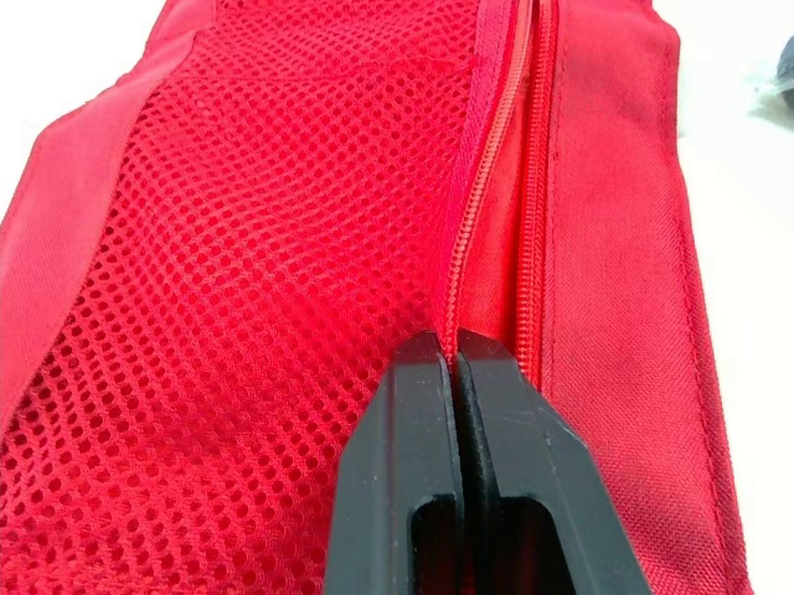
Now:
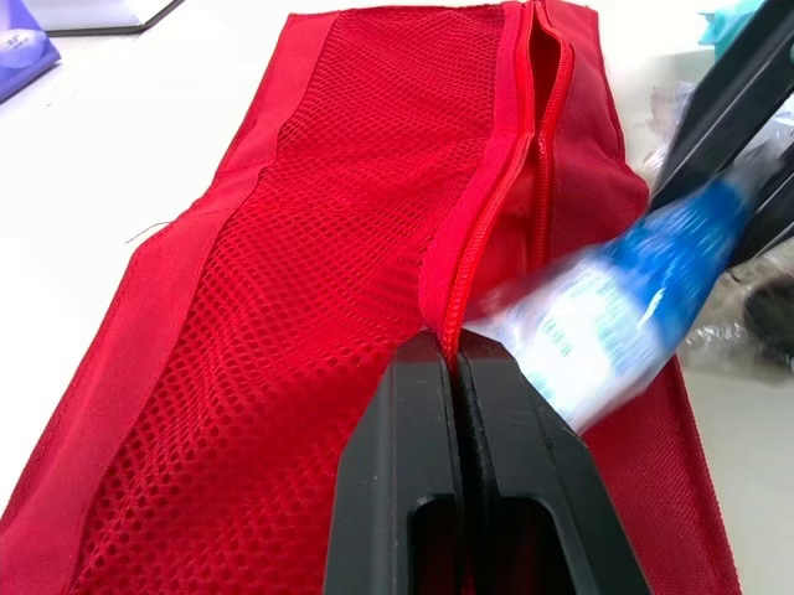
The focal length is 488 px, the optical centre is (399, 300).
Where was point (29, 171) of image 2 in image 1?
out of view
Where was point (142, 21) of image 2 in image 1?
out of view
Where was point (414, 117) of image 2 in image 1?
out of view
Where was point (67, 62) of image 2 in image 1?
out of view
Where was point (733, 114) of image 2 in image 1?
out of view
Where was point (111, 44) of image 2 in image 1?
out of view
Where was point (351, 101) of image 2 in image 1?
out of view
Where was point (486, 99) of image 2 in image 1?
out of view
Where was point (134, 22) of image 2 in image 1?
out of view
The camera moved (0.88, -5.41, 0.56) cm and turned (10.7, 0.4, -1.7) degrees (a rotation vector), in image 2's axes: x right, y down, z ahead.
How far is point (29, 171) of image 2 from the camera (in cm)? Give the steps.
In image 1: out of view, so can't triangulate
Depth: about 25.5 cm
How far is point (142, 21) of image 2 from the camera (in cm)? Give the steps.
In image 1: out of view, so can't triangulate
Depth: about 35.8 cm
